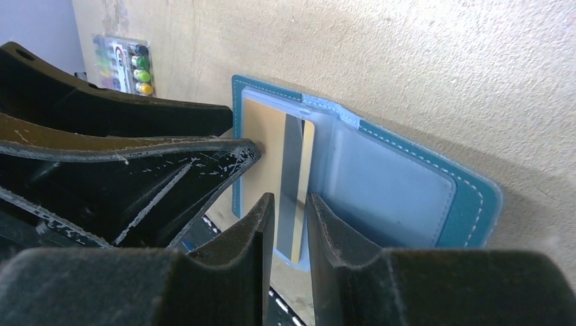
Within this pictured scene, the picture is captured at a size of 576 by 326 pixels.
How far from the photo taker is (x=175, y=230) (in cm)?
14.8

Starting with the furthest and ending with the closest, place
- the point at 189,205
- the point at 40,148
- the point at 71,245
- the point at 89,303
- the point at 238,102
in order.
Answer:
1. the point at 238,102
2. the point at 189,205
3. the point at 71,245
4. the point at 40,148
5. the point at 89,303

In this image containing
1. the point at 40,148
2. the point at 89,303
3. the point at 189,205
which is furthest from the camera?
the point at 189,205

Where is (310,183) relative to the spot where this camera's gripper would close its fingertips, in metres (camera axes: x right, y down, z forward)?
(0.010, -0.007, -0.003)

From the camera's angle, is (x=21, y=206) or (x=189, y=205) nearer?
(x=21, y=206)

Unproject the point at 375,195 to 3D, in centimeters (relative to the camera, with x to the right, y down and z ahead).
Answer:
(3.5, 1.2, 12.5)

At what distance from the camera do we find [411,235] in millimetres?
116

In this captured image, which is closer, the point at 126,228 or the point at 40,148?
the point at 40,148

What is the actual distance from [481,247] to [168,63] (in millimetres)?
264

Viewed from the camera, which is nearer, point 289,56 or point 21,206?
point 21,206

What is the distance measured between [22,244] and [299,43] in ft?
0.494

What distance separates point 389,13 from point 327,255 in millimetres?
91

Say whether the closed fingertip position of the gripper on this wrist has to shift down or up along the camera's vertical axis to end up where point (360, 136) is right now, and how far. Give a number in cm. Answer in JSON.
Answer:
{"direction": "up", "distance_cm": 2.8}

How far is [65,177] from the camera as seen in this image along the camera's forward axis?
11.8 cm

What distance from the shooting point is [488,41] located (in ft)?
0.296

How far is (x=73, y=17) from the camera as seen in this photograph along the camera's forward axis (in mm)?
483

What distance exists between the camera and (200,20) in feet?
0.667

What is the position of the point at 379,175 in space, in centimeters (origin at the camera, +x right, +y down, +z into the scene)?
(3.5, 0.3, 12.2)

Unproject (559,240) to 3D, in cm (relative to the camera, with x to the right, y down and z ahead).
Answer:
(8.2, 2.2, 9.0)

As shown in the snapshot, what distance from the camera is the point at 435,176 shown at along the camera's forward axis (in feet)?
0.343

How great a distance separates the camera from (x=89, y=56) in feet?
1.514

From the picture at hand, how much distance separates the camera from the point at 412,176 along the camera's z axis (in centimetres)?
11.1

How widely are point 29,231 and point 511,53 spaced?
184 millimetres

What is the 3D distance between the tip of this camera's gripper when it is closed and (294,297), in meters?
0.096

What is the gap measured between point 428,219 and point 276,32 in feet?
0.384

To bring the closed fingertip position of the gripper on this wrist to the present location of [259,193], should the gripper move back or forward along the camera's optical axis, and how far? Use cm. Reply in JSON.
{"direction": "forward", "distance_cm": 3.5}

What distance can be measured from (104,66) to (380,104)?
362 millimetres
